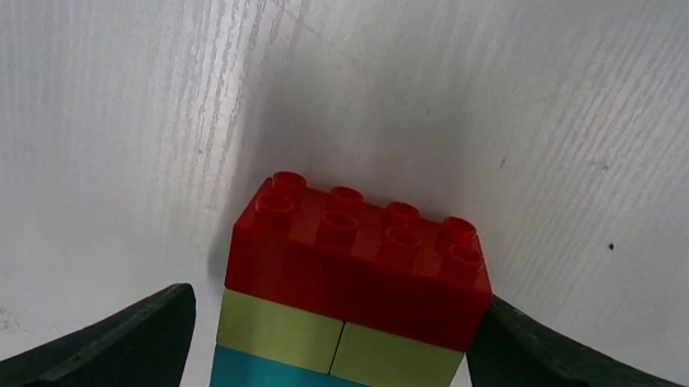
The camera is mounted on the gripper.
### Is the long teal brick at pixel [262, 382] on the left or right of the gripper as seen in the photo?
Left, judging by the image.

### Depth reading at the long teal brick? A rough figure will do.
That's 5 inches.

